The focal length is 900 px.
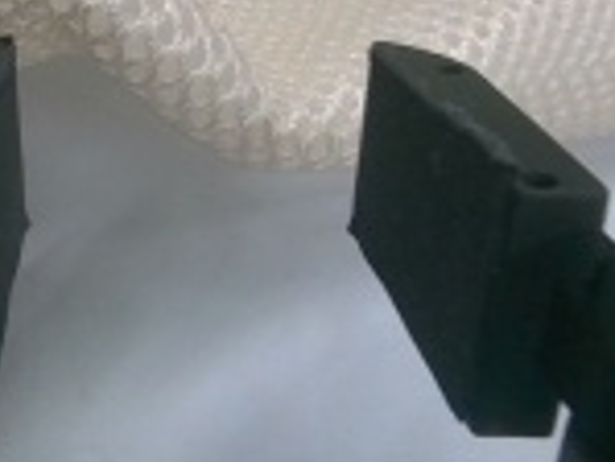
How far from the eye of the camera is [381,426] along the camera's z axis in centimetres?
13.8

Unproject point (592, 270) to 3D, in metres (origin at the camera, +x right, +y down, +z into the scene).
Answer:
(0.022, 0.003, 0.078)

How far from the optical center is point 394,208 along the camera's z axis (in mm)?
95

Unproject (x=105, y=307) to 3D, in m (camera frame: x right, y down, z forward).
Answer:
(-0.030, 0.011, 0.130)

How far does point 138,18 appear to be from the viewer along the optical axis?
0.096 m

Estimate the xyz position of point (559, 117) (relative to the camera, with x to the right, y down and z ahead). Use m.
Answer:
(0.042, -0.020, 0.163)

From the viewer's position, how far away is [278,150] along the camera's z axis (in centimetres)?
11.6

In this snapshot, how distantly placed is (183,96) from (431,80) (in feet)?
0.091

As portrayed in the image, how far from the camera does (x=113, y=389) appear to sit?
12.5cm

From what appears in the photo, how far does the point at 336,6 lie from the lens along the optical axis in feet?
0.499

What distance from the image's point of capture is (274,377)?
13.5cm

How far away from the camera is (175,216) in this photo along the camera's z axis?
14.2 cm

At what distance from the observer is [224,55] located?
104mm
